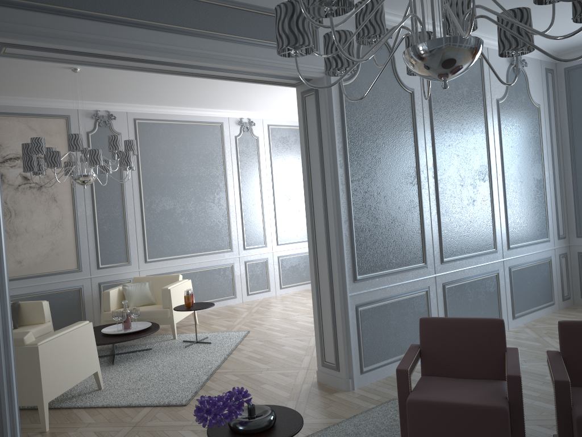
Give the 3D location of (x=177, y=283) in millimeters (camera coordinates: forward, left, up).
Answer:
(5663, 1274, -824)

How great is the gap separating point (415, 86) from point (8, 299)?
3226 millimetres

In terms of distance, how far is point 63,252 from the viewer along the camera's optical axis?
19.1 feet

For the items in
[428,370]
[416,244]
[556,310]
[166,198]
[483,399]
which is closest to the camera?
[483,399]

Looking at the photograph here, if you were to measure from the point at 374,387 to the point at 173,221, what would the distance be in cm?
393

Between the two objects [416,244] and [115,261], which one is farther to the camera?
[115,261]

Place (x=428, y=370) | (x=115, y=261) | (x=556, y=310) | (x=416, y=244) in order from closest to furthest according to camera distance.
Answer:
(x=428, y=370) → (x=416, y=244) → (x=556, y=310) → (x=115, y=261)

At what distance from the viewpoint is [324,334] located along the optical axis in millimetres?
3670

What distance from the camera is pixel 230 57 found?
3.04 meters

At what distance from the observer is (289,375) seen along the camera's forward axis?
3.94 metres

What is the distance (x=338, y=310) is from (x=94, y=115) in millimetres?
4141

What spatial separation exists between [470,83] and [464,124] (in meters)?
0.40

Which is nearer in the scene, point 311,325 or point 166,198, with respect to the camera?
point 311,325

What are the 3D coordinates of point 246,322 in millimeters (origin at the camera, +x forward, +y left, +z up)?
(5894, 515, -1323)

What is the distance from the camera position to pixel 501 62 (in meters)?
4.86

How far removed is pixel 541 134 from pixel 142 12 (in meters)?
4.27

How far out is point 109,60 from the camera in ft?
9.05

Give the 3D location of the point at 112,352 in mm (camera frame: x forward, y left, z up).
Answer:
(4978, 1760, -1409)

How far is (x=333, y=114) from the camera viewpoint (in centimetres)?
352

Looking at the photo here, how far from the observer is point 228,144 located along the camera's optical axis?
23.6ft

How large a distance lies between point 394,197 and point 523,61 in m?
2.38

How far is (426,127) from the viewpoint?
414 cm

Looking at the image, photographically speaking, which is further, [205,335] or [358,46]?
[205,335]
